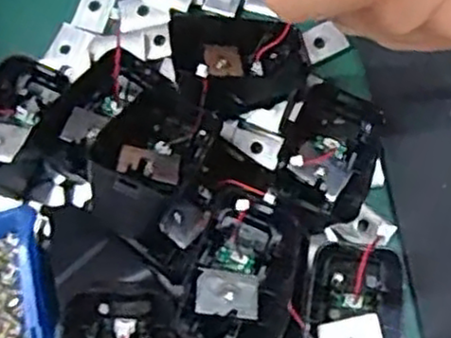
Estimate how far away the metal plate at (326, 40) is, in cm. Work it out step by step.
Edge pixels: (308, 58), (346, 38)
Real size ≈ 2.4 cm
Size in pixels = √((346 - 308)² + (58 - 38)²) = 43 px
Focal length ≈ 710 px
Depth = focal length · real size / size in pixels = 710 · 2.4 / 43 = 39.6 cm
